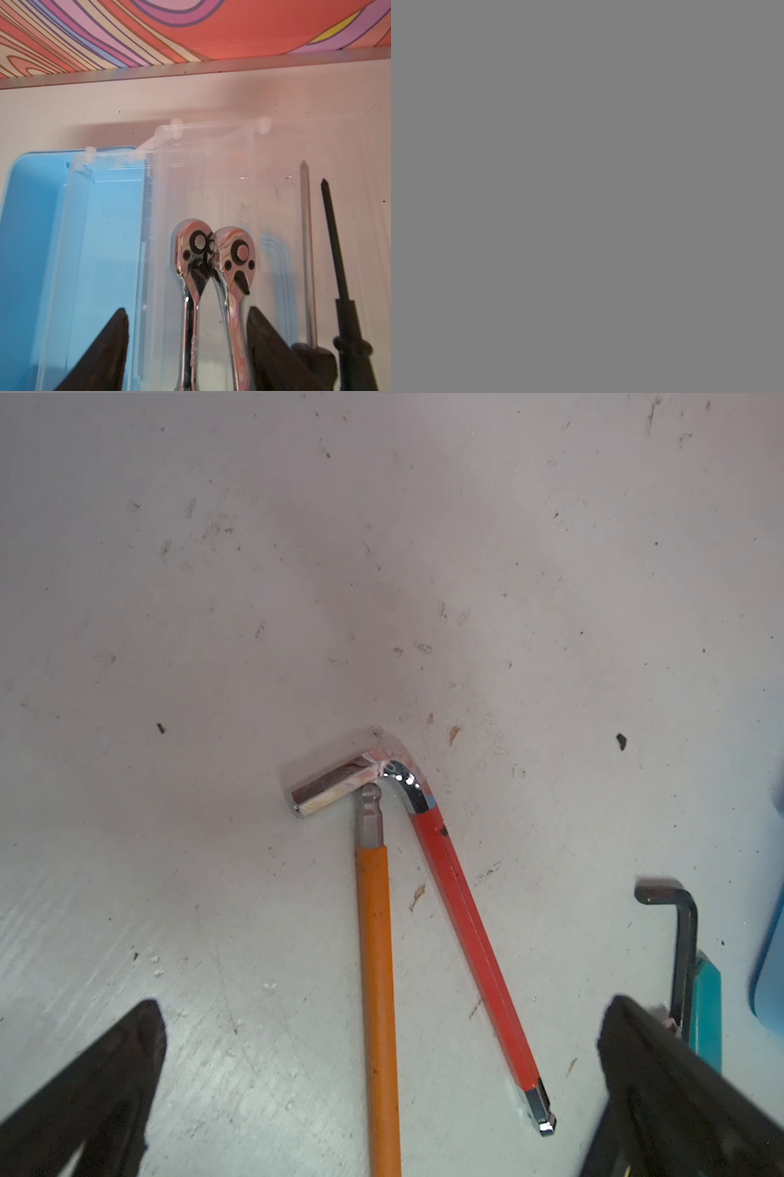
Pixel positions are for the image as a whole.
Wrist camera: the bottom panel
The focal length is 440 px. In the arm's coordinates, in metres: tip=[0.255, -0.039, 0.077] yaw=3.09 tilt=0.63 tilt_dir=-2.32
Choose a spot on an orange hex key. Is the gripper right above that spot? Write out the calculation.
Orange hex key: at (376, 970)
Spot straight below the gripper: (292, 930)
Error right in the image ~ 0.029 m
Error up in the image ~ -0.015 m
Image right, in the arm's axes = (cos(yaw), sin(yaw)) = (cos(3.09), sin(3.09)) = (-0.999, 0.052)
Image up, in the arm's axes = (-sin(yaw), cos(yaw)) = (-0.052, -0.999)
Move = error right * image right + error up * image up = 0.029 * (-0.999, 0.052) + (-0.015) * (-0.052, -0.999) = (-0.028, 0.016) m
Goal = tip + move = (0.255, -0.039) + (-0.028, 0.016) = (0.227, -0.023) m
Distance to move = sqrt((-0.028)**2 + 0.016**2) = 0.032 m
Lined up (within 0.02 m)? 0.032 >= 0.02, so no
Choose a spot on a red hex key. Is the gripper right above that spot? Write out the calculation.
Red hex key: at (474, 935)
Spot straight below the gripper: (292, 930)
Error right in the image ~ 0.072 m
Error up in the image ~ -0.008 m
Image right, in the arm's axes = (cos(yaw), sin(yaw)) = (cos(3.09), sin(3.09)) = (-0.999, 0.052)
Image up, in the arm's axes = (-sin(yaw), cos(yaw)) = (-0.052, -0.999)
Move = error right * image right + error up * image up = 0.072 * (-0.999, 0.052) + (-0.008) * (-0.052, -0.999) = (-0.072, 0.012) m
Goal = tip + move = (0.255, -0.039) + (-0.072, 0.012) = (0.183, -0.027) m
Distance to move = sqrt((-0.072)**2 + 0.012**2) = 0.073 m
Lined up (within 0.02 m)? 0.073 >= 0.02, so no
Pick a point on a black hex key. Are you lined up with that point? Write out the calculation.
Black hex key: at (686, 949)
Spot straight below the gripper: (292, 930)
Error right in the image ~ 0.214 m
Error up in the image ~ -0.037 m
Image right, in the arm's axes = (cos(yaw), sin(yaw)) = (cos(3.09), sin(3.09)) = (-0.999, 0.052)
Image up, in the arm's axes = (-sin(yaw), cos(yaw)) = (-0.052, -0.999)
Move = error right * image right + error up * image up = 0.214 * (-0.999, 0.052) + (-0.037) * (-0.052, -0.999) = (-0.212, 0.048) m
Goal = tip + move = (0.255, -0.039) + (-0.212, 0.048) = (0.043, 0.009) m
Distance to move = sqrt((-0.212)**2 + 0.048**2) = 0.217 m
Lined up (within 0.02 m)? 0.217 >= 0.02, so no
